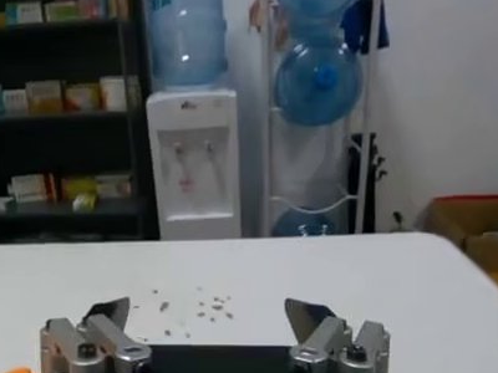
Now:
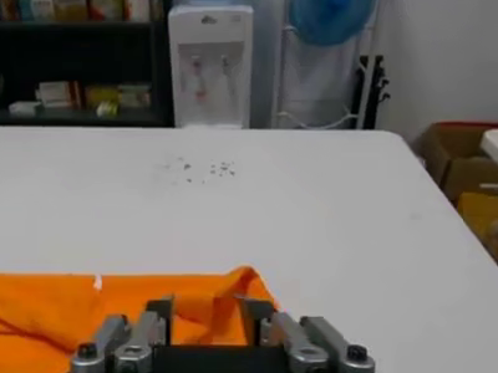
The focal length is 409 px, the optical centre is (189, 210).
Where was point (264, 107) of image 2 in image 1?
[254, 191]
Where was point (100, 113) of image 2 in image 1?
[76, 207]
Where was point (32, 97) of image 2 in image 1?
[4, 192]
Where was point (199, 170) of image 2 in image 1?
[183, 315]
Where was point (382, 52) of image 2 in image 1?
[375, 129]
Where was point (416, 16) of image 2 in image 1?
[403, 93]
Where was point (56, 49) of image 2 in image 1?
[30, 141]
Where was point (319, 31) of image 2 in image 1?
[308, 112]
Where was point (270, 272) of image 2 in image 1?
out of view
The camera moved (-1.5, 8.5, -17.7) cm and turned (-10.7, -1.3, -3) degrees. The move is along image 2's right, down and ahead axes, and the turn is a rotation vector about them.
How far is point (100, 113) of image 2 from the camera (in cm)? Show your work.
In image 1: (76, 207)
Lens distortion: small
Without the rotation = (76, 207) rotated by (10.7, 1.3, 3) degrees = (86, 124)
Shift in x = 86 - 100 = -14 px
Pixels from centre = 86 - 189 = -103 px
Depth = (focal length * move right - pixels from centre * move ahead) / shift = (409 * (-1.5) - (-103) * (-17.7)) / (-14) = (-613.5 - 1823.1) / (-14) = -2436.6 / (-14) = 174.0 cm
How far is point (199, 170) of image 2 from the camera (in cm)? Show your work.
In image 1: (183, 315)
Lens distortion: small
Without the rotation = (183, 315) rotated by (10.7, 1.3, 3) degrees = (189, 236)
Shift in y = 236 - 170 = 66 px
Pixels from centre = 236 - 210 = 26 px
Depth = (focal length * move down - pixels from centre * move ahead) / shift = (409 * 8.5 - 26 * (-17.7)) / 66 = (3476.5 - (-460.2)) / 66 = 3936.7 / 66 = 59.6 cm
